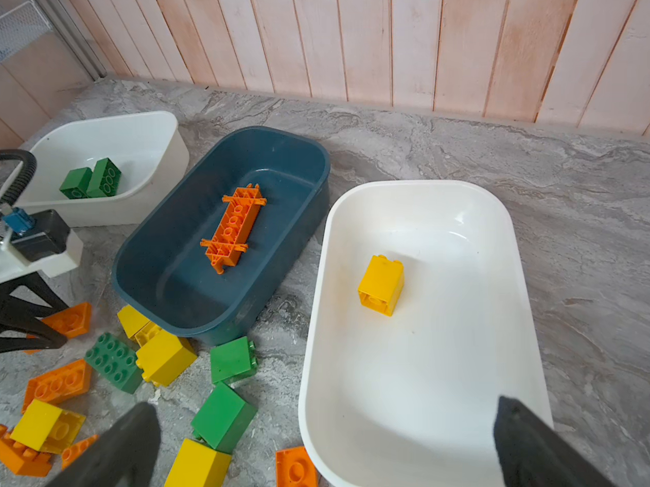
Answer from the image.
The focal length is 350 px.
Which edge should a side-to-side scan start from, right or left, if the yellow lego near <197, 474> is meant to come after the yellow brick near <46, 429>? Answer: left
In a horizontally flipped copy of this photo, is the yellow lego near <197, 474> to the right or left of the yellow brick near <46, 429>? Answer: left
